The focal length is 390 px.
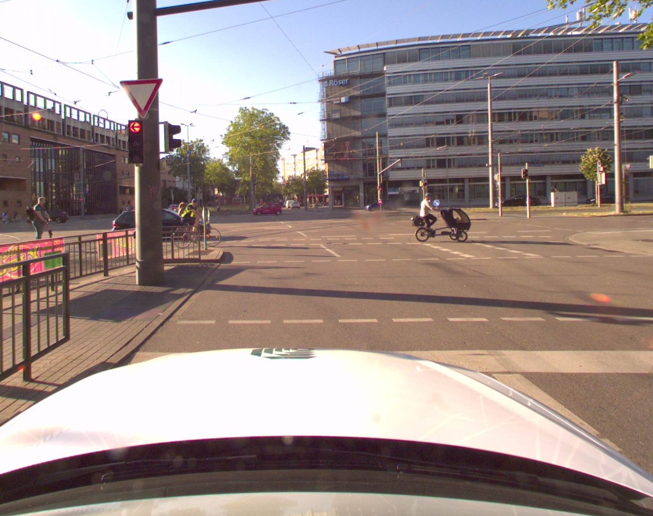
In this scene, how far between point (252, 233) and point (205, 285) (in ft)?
42.5

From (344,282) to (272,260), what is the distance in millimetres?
3290

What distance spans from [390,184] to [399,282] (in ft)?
188

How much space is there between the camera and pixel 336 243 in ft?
47.5

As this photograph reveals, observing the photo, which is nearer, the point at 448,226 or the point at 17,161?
the point at 448,226

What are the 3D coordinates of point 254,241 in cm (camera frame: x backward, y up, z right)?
(-1551, 66, -296)

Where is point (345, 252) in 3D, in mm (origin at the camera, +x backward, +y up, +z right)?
(-11826, 177, 498)

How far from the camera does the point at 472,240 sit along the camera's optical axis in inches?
597

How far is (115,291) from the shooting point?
21.7 feet

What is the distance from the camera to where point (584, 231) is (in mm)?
18220

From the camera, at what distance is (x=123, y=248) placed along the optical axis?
28.7 feet

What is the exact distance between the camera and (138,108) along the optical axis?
22.1 feet

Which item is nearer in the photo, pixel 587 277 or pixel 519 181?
pixel 587 277

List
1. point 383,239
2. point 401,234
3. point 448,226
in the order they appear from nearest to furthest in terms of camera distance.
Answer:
point 448,226, point 383,239, point 401,234

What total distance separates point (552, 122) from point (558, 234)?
51969 mm

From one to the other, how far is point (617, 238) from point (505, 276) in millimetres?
9434

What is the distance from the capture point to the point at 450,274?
856cm

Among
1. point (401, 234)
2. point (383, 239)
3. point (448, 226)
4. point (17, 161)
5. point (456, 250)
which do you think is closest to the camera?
point (456, 250)

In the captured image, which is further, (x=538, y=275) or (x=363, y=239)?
(x=363, y=239)

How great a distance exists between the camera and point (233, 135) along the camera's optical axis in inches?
2635

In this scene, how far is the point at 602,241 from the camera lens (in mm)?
14610

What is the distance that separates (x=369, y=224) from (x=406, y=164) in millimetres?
38527

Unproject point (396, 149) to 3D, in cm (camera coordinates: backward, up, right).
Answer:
(-6005, 1663, 1043)
